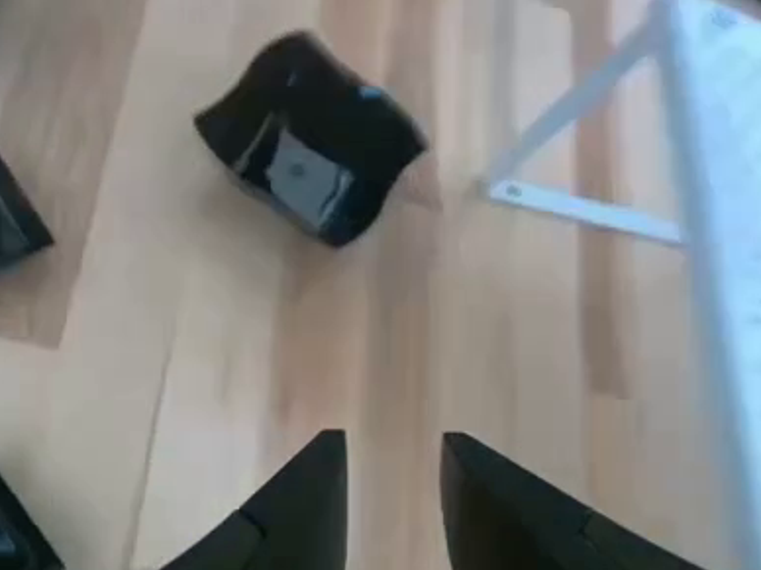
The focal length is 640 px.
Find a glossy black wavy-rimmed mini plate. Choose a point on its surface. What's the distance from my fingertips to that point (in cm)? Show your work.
Where the fingertips would meet: pixel (396, 457), depth ≈ 10.9 cm
Glossy black wavy-rimmed mini plate: pixel (308, 132), depth ≈ 30.0 cm
Forward = object depth - fingertip depth = 30.0 - 10.9 = 19.1 cm
Right of the fingertips ≈ -2.2 cm
Down from the fingertips ≈ -12.0 cm
Distance = √(forward² + right² + down²) = √(19.1² + (-2.2)² + (-12.0)²) = 22.7 cm
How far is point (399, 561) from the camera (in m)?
0.28
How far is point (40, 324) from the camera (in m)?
0.26
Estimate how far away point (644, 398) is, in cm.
36.1
